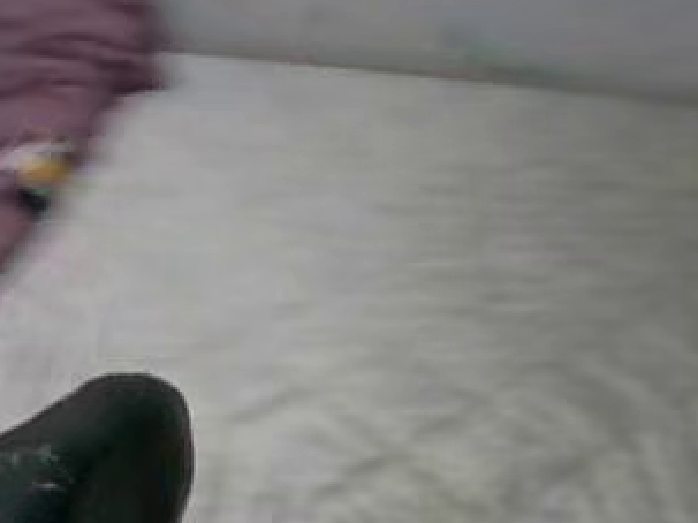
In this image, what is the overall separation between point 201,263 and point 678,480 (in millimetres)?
456

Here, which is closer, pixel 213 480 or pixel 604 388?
pixel 213 480

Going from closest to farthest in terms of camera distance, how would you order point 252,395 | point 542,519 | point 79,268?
point 542,519 < point 252,395 < point 79,268

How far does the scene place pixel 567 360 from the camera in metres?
0.767

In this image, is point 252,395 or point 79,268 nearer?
point 252,395

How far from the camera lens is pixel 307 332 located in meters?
0.781

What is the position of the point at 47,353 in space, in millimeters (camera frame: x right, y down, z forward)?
(-233, 73, 742)

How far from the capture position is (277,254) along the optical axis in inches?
34.71

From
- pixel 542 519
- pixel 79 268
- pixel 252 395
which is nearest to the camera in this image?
pixel 542 519

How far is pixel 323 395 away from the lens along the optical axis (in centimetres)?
71.4

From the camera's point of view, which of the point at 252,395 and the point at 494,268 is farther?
the point at 494,268

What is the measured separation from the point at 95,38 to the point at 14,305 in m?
0.458

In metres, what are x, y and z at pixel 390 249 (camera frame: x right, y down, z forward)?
(0.041, -0.009, 0.901)

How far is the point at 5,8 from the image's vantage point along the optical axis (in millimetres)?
1149

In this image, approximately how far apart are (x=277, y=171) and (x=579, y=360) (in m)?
0.411

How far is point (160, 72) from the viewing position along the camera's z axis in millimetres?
1213

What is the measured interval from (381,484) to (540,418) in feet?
0.477

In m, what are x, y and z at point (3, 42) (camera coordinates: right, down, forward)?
(-0.384, -0.241, 1.117)

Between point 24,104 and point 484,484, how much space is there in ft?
2.183

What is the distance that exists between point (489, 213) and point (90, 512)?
0.919 m

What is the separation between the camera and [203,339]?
2.512ft

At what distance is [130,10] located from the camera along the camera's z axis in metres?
1.234

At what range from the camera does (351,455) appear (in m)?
0.656
